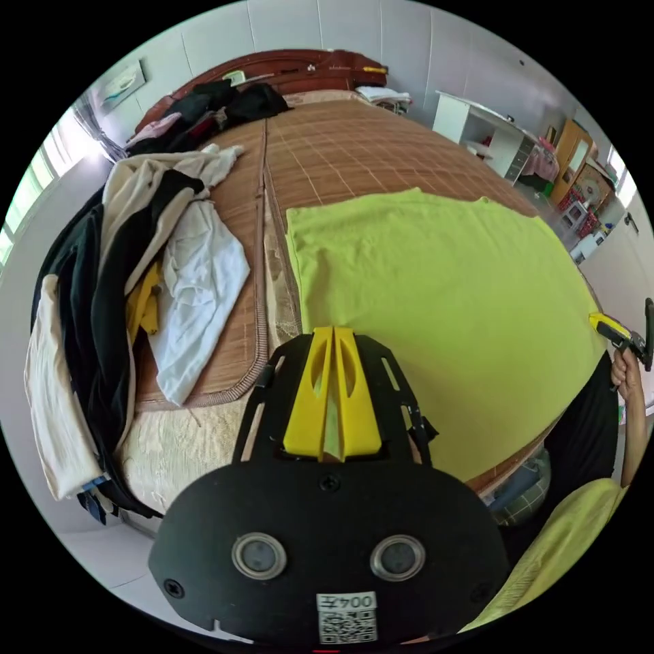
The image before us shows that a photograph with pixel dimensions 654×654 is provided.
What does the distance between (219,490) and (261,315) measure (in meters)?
0.20

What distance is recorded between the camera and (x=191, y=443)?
0.498ft

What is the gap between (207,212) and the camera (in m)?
0.26

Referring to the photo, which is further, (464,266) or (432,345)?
(464,266)

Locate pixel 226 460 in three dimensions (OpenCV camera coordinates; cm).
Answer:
(-9.4, 11.8, 14.0)

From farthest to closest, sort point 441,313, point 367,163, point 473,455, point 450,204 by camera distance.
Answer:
point 367,163
point 450,204
point 441,313
point 473,455

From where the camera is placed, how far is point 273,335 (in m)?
0.21

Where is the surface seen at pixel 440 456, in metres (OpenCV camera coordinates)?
(0.102, 0.112, 0.136)

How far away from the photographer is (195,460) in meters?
0.14

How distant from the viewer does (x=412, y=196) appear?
0.27 m

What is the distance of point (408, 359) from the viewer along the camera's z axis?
17.5 centimetres

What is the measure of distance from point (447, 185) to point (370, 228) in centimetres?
29.7

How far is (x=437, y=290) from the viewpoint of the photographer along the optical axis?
0.20 metres

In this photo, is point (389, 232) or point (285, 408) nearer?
point (285, 408)

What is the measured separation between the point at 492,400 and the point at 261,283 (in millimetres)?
300

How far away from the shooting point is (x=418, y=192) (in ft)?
0.91

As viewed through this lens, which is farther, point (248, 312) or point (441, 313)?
point (248, 312)

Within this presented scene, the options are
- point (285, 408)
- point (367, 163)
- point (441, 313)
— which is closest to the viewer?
point (285, 408)

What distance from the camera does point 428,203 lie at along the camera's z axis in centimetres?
26.8

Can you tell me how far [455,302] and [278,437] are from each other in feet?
0.75

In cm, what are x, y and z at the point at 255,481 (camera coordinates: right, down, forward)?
(-2.1, 4.4, 4.4)

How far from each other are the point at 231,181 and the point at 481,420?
0.64 meters

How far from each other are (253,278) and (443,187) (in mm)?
446
